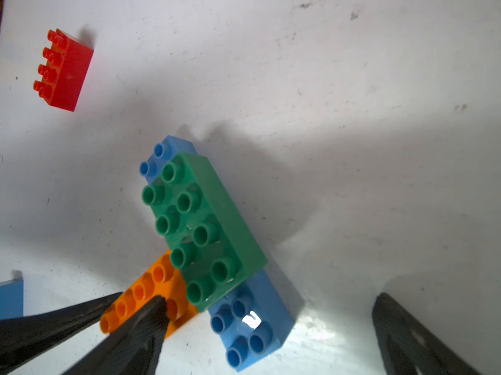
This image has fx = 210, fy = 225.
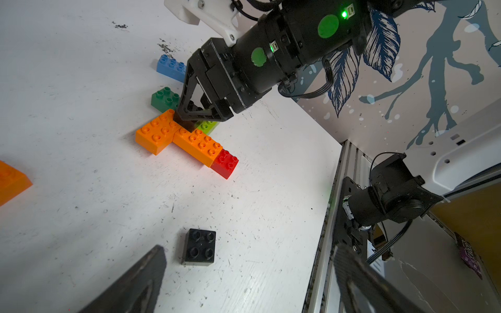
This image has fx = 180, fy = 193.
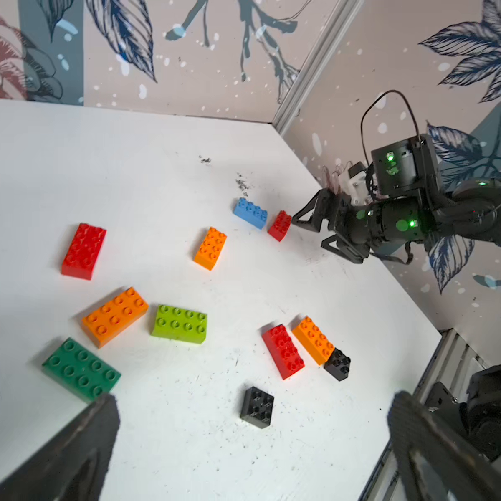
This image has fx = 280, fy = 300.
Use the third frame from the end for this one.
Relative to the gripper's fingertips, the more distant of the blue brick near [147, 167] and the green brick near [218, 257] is the blue brick.
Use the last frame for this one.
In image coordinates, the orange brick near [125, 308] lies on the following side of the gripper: left.
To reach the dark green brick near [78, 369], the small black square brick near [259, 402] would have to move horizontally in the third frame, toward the left.
